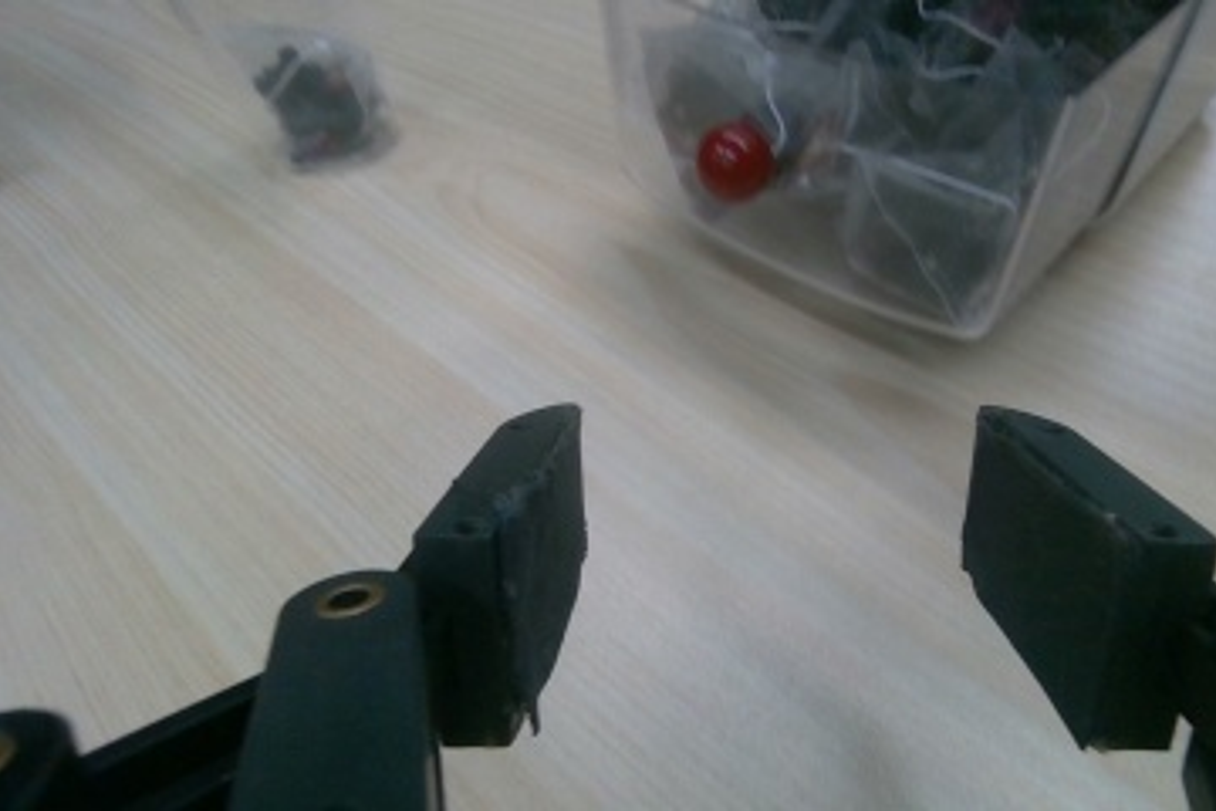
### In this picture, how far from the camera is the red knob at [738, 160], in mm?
158 millimetres

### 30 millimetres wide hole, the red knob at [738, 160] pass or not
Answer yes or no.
yes

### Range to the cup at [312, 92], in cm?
24.7 centimetres

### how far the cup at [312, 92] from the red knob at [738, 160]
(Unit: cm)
17.5 centimetres

